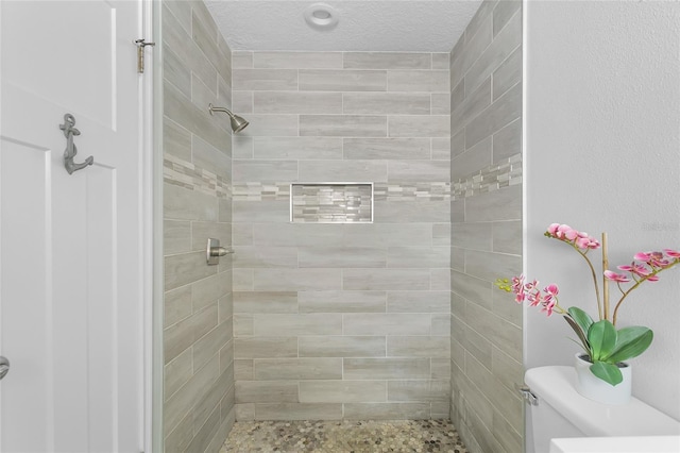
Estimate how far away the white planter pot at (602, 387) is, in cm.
76.1
